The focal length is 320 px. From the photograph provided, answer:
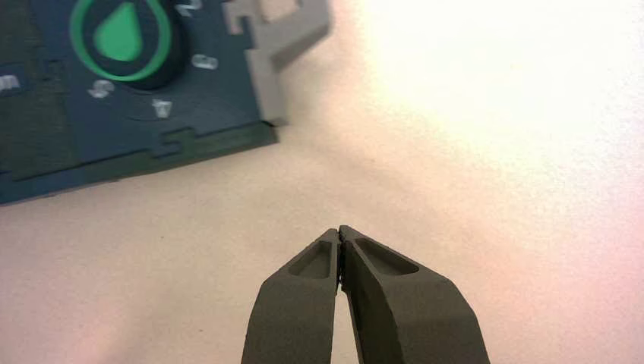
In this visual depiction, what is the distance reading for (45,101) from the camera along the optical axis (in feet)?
0.553

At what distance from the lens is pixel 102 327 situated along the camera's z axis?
267 millimetres

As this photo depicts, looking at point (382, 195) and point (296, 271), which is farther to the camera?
point (382, 195)

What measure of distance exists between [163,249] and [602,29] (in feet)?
1.269

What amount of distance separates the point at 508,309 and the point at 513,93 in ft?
0.584

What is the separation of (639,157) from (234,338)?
14.30 inches

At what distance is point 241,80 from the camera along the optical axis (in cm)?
17.1

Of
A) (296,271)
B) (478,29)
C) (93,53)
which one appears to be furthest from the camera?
(478,29)

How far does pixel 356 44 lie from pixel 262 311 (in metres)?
0.224

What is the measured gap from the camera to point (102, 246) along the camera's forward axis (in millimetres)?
260

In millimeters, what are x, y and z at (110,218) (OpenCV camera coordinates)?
(-169, 31, 258)

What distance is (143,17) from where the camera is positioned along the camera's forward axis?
15.0 centimetres

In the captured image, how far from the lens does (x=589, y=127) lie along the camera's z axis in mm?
256

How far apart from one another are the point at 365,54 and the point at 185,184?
174mm

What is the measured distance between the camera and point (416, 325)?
7.0cm

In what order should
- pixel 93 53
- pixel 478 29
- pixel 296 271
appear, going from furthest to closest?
pixel 478 29
pixel 93 53
pixel 296 271

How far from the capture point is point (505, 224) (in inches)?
10.35

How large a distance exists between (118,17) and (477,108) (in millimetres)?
242

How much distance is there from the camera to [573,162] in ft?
0.848

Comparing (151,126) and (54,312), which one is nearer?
(151,126)

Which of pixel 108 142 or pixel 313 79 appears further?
pixel 313 79

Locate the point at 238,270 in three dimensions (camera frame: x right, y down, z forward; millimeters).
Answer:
(-67, 74, 264)

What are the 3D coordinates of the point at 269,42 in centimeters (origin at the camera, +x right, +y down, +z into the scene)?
(-2.7, -7.4, 17.2)
